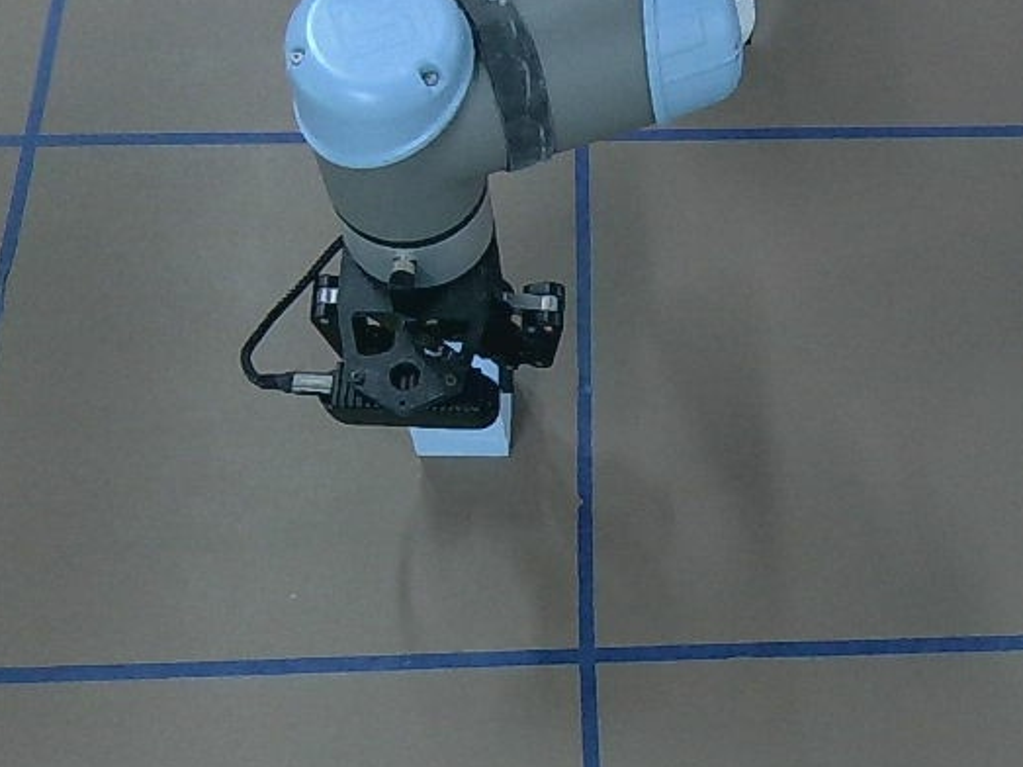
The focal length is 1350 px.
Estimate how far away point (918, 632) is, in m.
0.85
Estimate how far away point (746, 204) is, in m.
0.98
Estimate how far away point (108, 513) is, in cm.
85.8
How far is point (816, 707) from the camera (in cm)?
82.3
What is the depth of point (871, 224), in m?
0.98
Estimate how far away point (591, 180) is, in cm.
98.1
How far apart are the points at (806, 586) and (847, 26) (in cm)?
47.3
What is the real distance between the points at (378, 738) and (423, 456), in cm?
18.6
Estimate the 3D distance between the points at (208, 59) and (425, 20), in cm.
54.4
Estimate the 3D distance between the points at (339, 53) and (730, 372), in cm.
43.1
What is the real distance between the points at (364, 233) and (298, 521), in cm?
29.3
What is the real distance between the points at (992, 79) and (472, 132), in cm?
58.8
